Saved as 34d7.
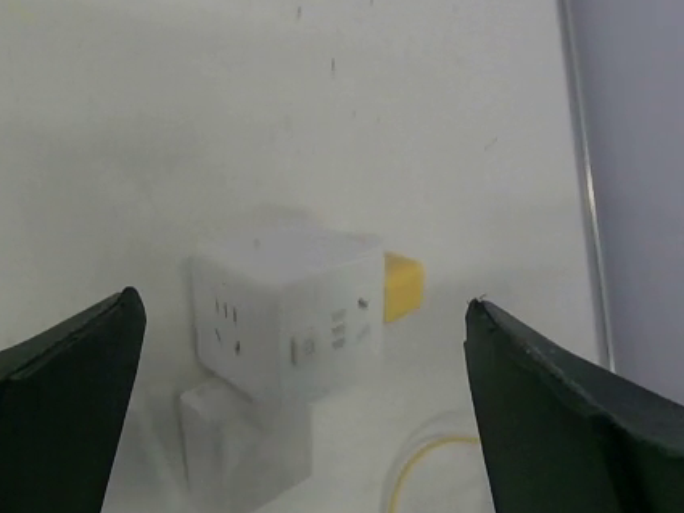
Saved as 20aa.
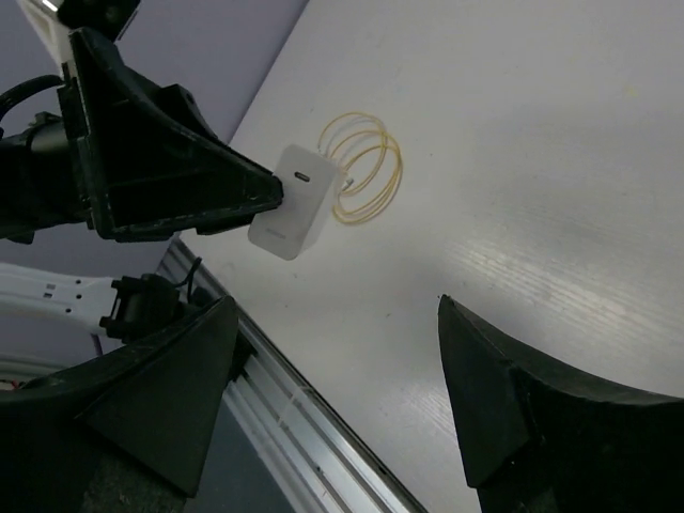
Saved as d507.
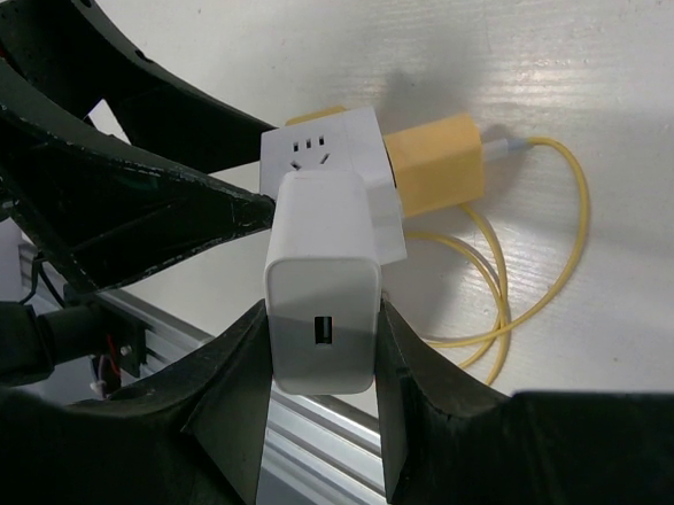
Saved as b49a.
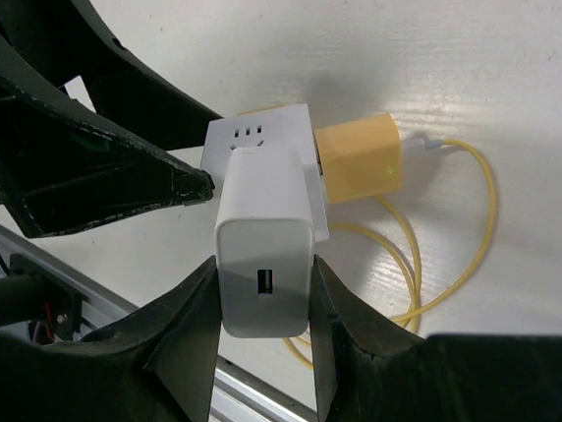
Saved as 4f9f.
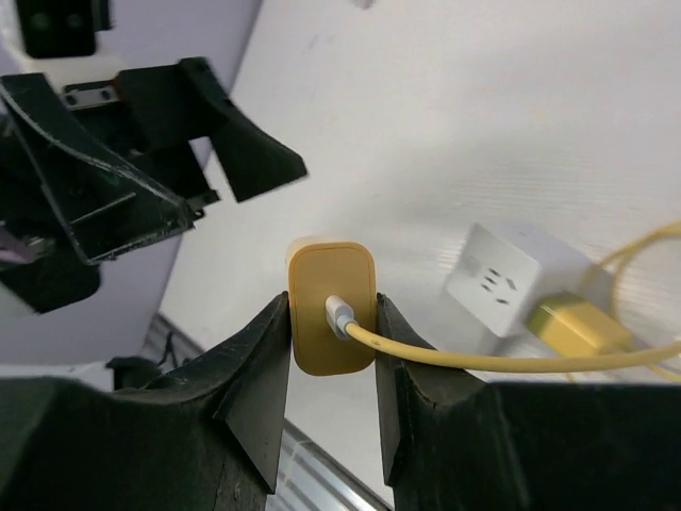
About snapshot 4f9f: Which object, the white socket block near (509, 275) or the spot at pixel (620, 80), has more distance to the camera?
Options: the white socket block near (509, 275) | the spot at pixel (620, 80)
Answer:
the spot at pixel (620, 80)
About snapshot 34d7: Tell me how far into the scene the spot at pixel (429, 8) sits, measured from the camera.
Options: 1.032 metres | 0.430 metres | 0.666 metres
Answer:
0.430 metres
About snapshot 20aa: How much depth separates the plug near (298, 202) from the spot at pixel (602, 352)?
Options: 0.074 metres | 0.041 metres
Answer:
0.074 metres
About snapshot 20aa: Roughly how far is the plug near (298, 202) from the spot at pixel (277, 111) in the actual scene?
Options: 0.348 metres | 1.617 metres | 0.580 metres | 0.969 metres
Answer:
0.580 metres
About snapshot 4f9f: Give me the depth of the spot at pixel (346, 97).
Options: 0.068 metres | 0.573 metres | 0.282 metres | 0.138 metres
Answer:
0.573 metres
